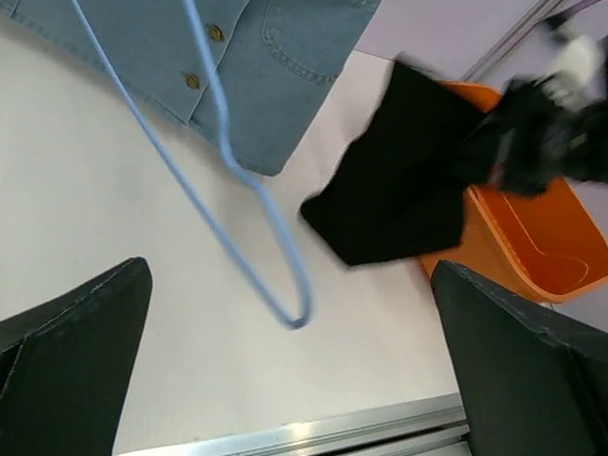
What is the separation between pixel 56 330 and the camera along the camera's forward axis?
0.092 m

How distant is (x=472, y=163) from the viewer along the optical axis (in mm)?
456

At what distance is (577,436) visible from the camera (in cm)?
7.7

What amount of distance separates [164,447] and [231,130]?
1.190 feet

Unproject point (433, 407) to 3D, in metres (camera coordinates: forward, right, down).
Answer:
(0.665, 0.176, 0.243)

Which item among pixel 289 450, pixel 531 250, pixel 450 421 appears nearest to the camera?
pixel 289 450

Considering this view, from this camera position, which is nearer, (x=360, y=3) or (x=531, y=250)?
(x=360, y=3)

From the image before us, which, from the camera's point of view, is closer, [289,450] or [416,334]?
[289,450]

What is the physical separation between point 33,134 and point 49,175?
0.200ft

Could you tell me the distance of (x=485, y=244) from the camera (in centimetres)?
66.0

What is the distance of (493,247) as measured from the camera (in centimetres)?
65.0

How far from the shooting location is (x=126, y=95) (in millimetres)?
620

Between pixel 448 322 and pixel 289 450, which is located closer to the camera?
pixel 448 322

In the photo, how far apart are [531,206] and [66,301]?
899mm

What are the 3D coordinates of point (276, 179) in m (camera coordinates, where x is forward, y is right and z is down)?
(0.729, -0.041, -0.073)

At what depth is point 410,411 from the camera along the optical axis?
0.644 metres

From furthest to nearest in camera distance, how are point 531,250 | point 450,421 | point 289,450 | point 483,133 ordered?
point 531,250 → point 450,421 → point 289,450 → point 483,133

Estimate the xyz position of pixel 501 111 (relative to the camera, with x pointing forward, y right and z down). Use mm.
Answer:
(427, 175, -103)

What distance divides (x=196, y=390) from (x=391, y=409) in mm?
258

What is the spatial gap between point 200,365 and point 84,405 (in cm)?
45.5

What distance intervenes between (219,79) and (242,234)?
0.667 ft

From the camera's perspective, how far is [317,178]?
0.774 metres

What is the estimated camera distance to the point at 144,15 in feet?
1.786
